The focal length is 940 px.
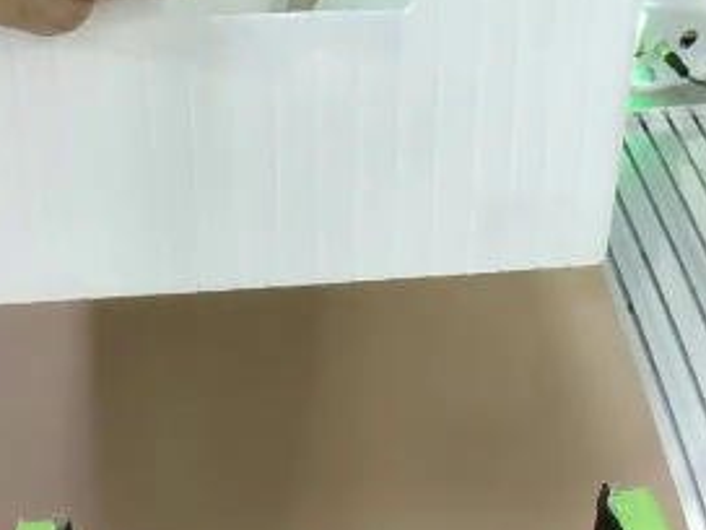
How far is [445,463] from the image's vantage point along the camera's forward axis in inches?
20.20

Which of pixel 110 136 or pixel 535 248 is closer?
pixel 110 136

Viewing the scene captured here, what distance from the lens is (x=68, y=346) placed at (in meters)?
0.571

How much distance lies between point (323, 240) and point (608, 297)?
32.8cm

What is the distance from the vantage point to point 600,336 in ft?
1.873

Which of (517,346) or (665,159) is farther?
(665,159)

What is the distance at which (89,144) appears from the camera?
28.0 centimetres

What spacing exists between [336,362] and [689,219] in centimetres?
42.9

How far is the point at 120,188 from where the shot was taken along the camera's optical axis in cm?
29.0

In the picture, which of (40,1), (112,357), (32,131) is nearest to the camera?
(40,1)

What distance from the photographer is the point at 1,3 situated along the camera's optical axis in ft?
0.696

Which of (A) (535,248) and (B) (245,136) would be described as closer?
(B) (245,136)

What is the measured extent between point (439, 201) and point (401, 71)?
0.050 meters

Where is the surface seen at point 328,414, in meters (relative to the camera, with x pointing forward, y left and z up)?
(0.537, 0.013, -0.086)

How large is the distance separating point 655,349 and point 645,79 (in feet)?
1.086

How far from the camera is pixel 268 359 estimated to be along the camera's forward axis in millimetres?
563

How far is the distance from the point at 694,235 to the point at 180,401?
1.649 ft

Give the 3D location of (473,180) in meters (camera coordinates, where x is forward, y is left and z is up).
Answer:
(0.311, -0.041, 0.028)

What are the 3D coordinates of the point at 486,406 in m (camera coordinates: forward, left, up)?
(0.538, -0.078, -0.082)

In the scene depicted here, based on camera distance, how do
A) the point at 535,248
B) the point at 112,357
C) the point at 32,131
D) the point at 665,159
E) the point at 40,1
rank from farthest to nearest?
the point at 665,159, the point at 112,357, the point at 535,248, the point at 32,131, the point at 40,1

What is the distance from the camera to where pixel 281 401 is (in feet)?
1.780

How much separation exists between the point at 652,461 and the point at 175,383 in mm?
283

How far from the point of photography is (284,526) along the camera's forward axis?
19.23 inches
